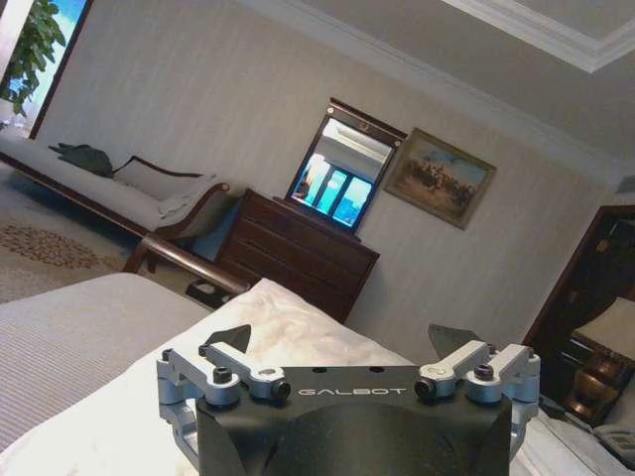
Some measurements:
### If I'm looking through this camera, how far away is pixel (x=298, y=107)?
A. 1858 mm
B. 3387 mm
B. 3387 mm

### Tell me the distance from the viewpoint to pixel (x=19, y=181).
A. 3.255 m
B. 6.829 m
A. 3.255 m

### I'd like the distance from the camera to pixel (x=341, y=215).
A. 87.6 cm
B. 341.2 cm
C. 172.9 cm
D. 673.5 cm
B. 341.2 cm

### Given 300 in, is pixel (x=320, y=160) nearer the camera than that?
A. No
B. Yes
B. Yes

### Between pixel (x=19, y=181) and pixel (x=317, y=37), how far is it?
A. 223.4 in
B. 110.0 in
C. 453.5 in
B. 110.0 in

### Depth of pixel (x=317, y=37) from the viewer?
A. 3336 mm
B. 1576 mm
A. 3336 mm

